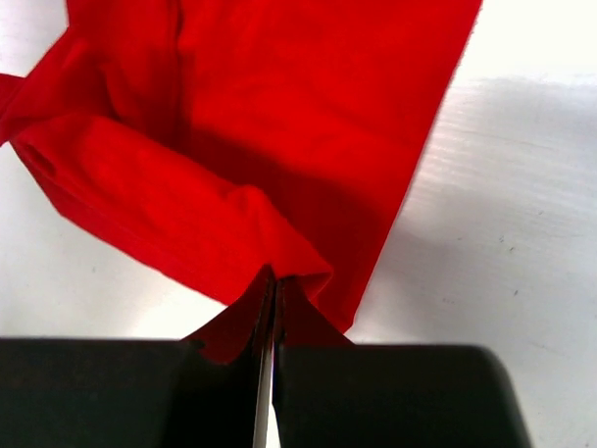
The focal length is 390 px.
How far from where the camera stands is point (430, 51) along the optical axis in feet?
0.55

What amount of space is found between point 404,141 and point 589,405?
0.16 m

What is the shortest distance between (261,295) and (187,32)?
176 mm

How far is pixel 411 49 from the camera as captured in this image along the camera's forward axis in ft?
0.56

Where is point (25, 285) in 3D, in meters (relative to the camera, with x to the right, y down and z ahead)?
(-0.312, 0.071, 0.432)

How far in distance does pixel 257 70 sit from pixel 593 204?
0.559 ft

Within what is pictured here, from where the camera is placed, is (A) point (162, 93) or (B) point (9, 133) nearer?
(B) point (9, 133)

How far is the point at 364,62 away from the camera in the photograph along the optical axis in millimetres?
180

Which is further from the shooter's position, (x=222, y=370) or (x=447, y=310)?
(x=447, y=310)

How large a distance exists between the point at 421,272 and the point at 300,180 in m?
0.08

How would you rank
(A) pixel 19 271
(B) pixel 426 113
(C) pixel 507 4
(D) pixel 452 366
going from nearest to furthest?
(D) pixel 452 366 < (C) pixel 507 4 < (B) pixel 426 113 < (A) pixel 19 271

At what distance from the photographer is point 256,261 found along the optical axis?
0.16 m

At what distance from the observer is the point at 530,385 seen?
199 mm

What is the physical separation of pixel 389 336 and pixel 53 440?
0.22 metres

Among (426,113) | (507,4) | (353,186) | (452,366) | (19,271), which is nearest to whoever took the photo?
(452,366)

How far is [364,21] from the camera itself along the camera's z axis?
0.568 feet

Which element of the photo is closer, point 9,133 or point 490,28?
point 490,28

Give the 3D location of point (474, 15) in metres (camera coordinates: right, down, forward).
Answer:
(0.071, -0.084, 0.155)

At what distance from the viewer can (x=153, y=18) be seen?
8.62 inches

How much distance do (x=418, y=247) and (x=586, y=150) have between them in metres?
0.08

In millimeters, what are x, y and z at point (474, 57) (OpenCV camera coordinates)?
(74, -69, 161)

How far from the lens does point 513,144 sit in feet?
0.54

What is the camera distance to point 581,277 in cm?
17.1
